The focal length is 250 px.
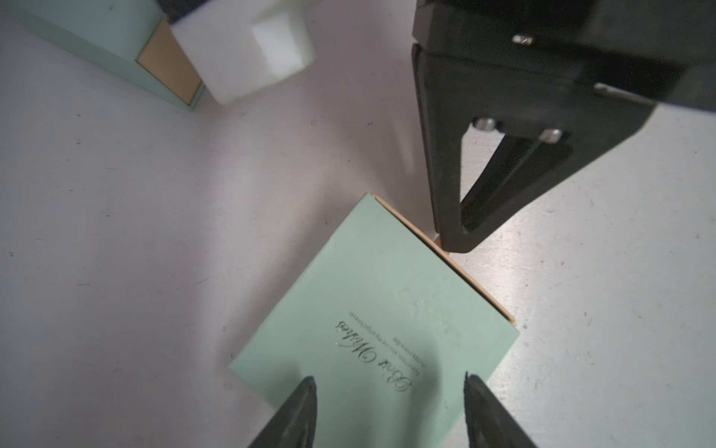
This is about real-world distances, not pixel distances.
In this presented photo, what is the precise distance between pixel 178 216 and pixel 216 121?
0.05m

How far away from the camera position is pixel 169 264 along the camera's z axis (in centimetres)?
13.6

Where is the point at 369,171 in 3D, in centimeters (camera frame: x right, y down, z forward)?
(0.0, -3.3, 14.6)

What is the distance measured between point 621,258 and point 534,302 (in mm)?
63

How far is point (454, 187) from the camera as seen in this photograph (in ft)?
0.31

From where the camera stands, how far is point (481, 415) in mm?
72

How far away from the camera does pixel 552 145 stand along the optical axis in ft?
0.28

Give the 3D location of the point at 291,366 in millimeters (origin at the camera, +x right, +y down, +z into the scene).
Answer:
(-34, 54, 109)

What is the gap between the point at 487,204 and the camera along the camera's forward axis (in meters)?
0.11

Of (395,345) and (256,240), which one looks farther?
(256,240)

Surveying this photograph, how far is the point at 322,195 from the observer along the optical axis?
5.66 inches

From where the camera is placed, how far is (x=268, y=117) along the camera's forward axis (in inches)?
5.68

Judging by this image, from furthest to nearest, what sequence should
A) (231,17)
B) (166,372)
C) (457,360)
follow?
1. (166,372)
2. (457,360)
3. (231,17)

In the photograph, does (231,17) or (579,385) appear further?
(579,385)

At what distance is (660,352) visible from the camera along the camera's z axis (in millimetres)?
152

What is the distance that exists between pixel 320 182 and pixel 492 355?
116mm

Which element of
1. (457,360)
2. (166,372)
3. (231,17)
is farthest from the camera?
(166,372)

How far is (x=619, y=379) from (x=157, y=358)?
0.26 metres

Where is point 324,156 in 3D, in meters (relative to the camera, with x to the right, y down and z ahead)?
(-0.026, -0.041, 0.145)

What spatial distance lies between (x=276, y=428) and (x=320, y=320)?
0.05 m

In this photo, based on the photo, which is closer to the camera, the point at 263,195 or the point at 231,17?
the point at 231,17

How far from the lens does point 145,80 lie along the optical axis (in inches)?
4.90

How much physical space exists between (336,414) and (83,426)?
0.14m
